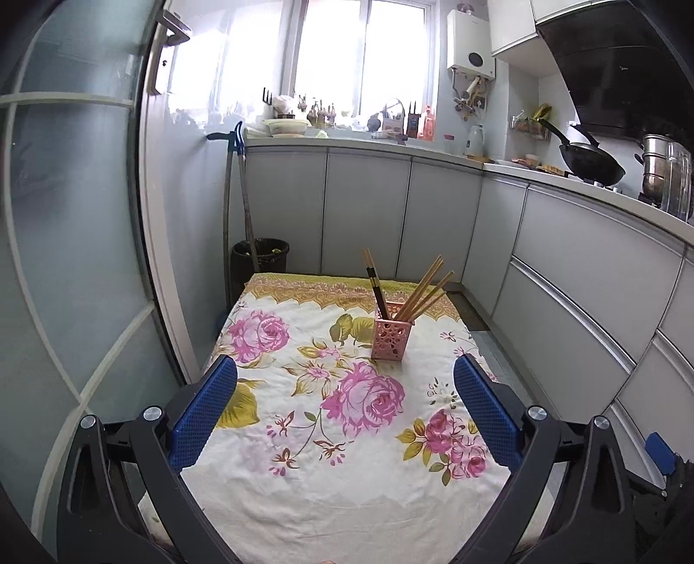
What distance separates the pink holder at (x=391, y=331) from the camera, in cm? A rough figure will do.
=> Approximately 51 centimetres.
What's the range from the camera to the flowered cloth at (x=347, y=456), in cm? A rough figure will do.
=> Approximately 34 centimetres.
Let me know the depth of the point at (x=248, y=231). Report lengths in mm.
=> Approximately 870 millimetres.
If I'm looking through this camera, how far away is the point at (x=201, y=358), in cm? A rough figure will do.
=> Approximately 83 centimetres.
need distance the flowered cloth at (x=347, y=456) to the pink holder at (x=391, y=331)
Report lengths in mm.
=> Approximately 253 millimetres.
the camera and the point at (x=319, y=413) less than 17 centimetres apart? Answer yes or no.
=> No.
